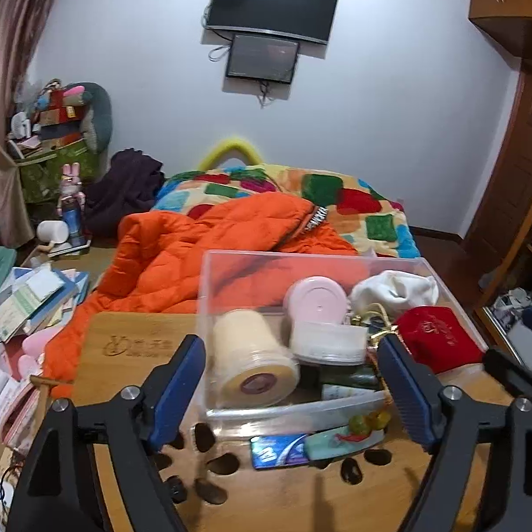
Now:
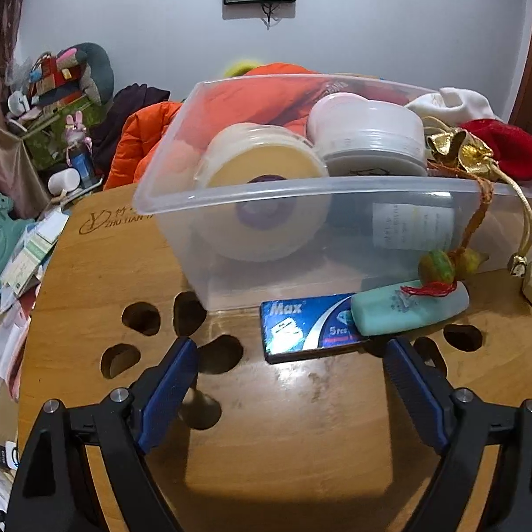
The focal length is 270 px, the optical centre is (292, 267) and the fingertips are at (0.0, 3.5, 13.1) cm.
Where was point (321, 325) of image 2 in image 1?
[287, 452]
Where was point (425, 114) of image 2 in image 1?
[375, 299]
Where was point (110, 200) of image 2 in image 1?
[129, 326]
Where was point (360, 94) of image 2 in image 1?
[330, 274]
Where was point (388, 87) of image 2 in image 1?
[353, 263]
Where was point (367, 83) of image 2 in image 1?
[337, 262]
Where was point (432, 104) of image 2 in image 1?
[384, 286]
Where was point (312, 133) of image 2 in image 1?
[290, 313]
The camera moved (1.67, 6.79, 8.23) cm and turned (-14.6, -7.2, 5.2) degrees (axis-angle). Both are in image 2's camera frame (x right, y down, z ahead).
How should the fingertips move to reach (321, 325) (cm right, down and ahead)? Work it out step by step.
Same point in image 1: (287, 452)
Lens distortion: too large to triangulate
Depth by eye ≈ 11.9 cm
Right of the camera = (x − centre x) × depth ÷ focal length = (321 − 292) × 11.9 ÷ 270 = 1.3 cm
Down from the camera = (y − centre y) × depth ÷ focal length = (325 − 267) × 11.9 ÷ 270 = 2.6 cm
From the fingertips = (right, down, depth) − fingertips = (1.3, 2.6, 11.9) − (0.0, 3.5, 13.1) = (1.3, -0.9, -1.2) cm
Is that point where the fingertips would close? maybe
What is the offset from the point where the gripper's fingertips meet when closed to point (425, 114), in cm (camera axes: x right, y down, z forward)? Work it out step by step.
Same point in image 1: (375, 299)
Lens distortion: too large to triangulate
Depth by eye ≈ 14.9 cm
Right of the camera ≈ 9.3 cm
Down from the camera ≈ -10.6 cm
From the fingertips = (right, down, depth) − fingertips = (9.3, -10.6, 14.9) − (0.0, 3.5, 13.1) = (9.3, -14.1, 1.8) cm
Is that point where the fingertips would close? no
